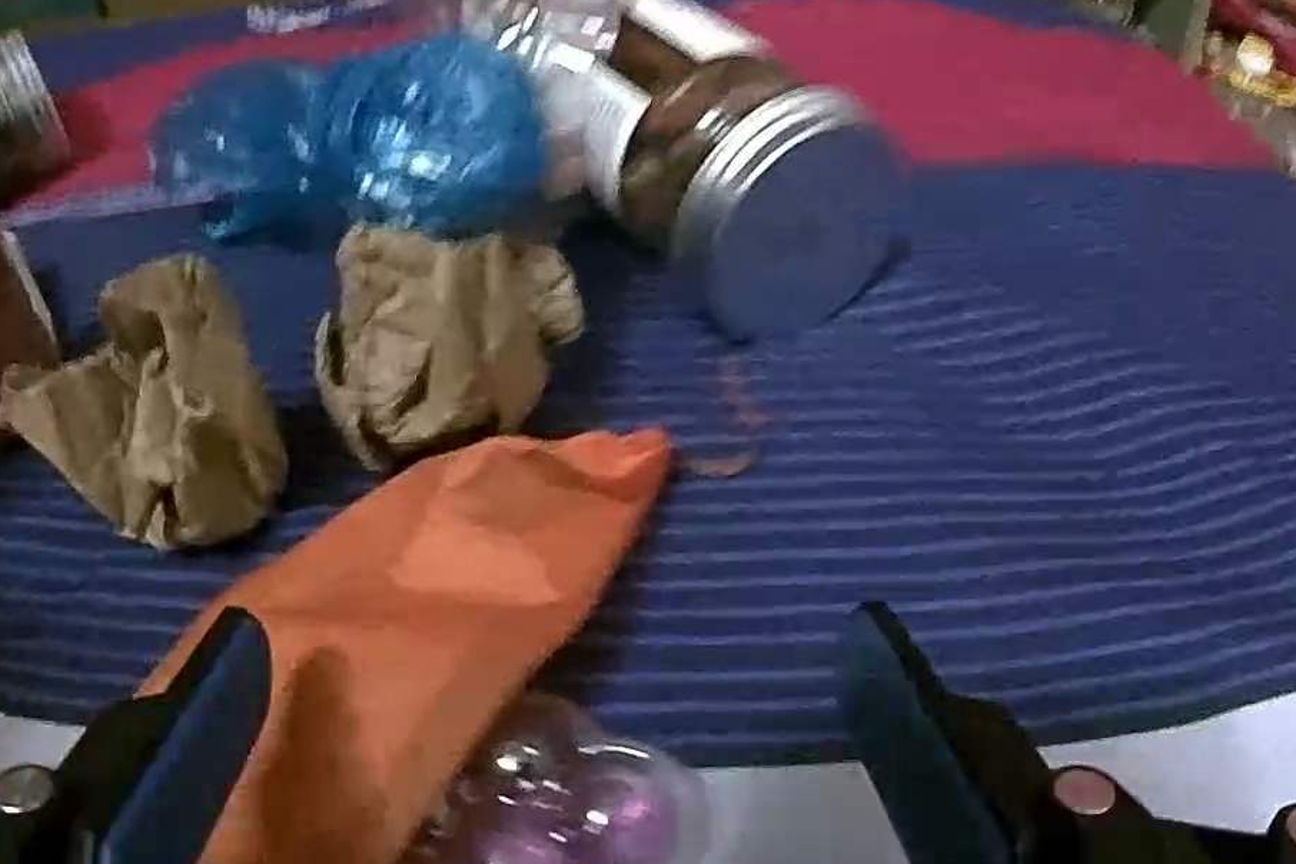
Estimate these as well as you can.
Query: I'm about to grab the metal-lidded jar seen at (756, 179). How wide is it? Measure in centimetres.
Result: approx. 4.8 centimetres
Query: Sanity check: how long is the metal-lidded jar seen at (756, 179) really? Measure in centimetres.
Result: approx. 8.2 centimetres
